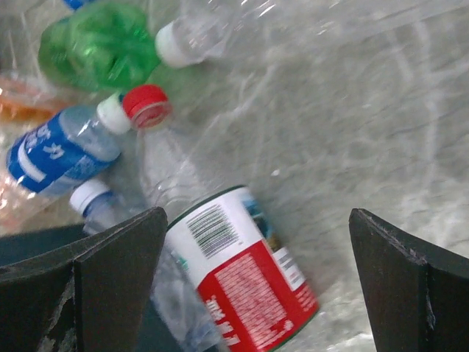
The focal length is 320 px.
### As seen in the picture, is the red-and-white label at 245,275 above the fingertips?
No.

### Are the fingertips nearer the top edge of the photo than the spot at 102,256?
Yes.

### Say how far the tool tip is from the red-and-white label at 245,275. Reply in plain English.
I estimate 5.6 cm.

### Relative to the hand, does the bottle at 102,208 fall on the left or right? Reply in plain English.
Should be left.

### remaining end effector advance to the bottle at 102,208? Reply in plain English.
That'd be 7.0 cm.

